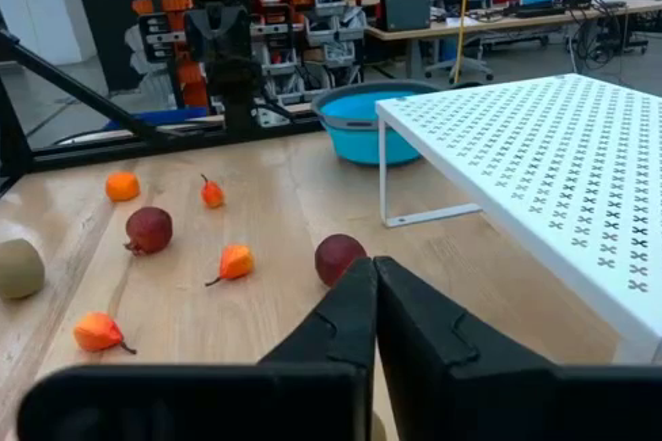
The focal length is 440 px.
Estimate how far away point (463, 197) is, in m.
0.53
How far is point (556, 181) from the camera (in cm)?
25.4
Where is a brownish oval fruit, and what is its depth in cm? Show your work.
Pixel: (339, 250)
Edges: (318, 272), (354, 239)
Apparent size = sqrt((354 - 318)^2 + (272 - 239)^2) = 49 px
Physical size ≈ 4.3 cm
Distance = focal length * physical size / apparent size = 440 * 4.3 / 49 = 38.6 cm
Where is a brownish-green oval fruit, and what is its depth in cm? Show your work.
Pixel: (14, 270)
Edges: (3, 243), (24, 296)
Apparent size = sqrt((24 - 3)^2 + (296 - 243)^2) = 57 px
Physical size ≈ 5.5 cm
Distance = focal length * physical size / apparent size = 440 * 5.5 / 57 = 42.5 cm
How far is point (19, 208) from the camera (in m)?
0.60
